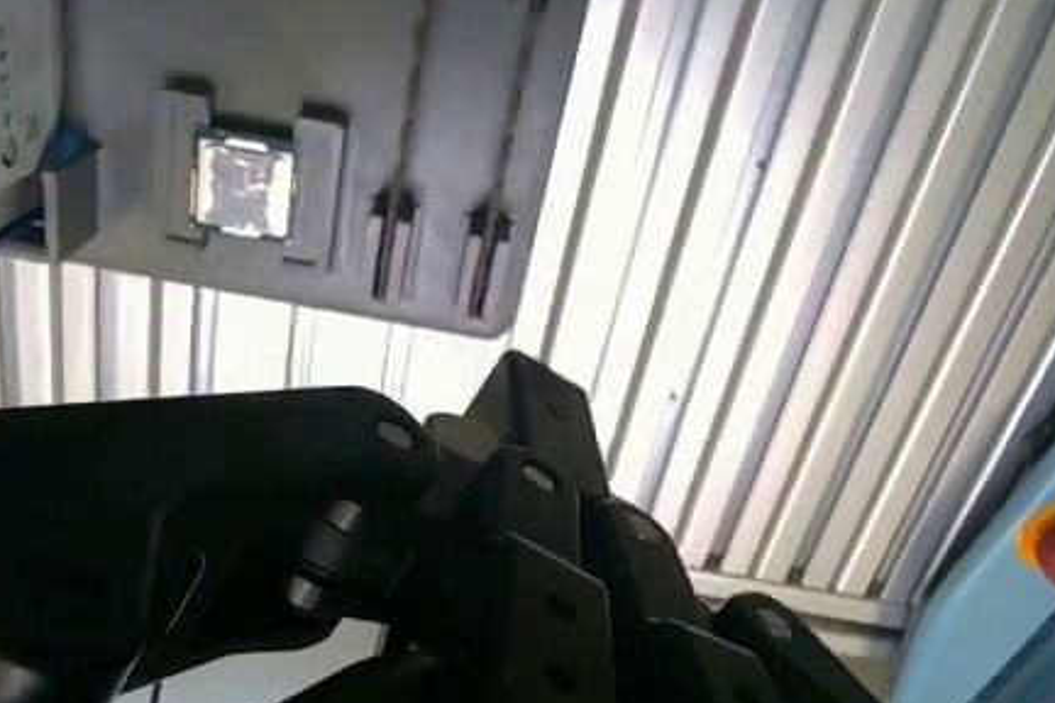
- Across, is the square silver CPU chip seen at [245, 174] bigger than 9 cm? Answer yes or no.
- No
